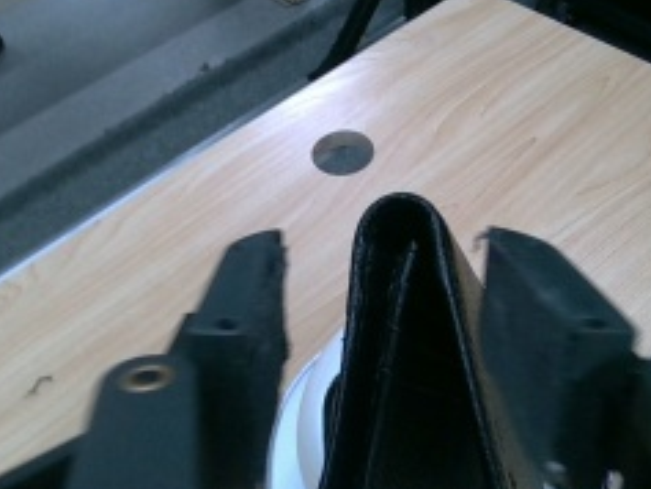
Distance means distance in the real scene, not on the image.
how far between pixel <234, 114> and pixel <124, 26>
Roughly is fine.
~0.5m
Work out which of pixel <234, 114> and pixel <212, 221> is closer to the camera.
I'd say pixel <212, 221>.
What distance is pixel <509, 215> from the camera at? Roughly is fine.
0.4m.
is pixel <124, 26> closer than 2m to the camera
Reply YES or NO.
YES
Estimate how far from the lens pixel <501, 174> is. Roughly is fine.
Looks like 0.4m.
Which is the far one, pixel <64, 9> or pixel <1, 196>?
Pixel <64, 9> lies farther out.
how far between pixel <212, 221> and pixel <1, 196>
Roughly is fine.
Roughly 1.1m in a straight line.
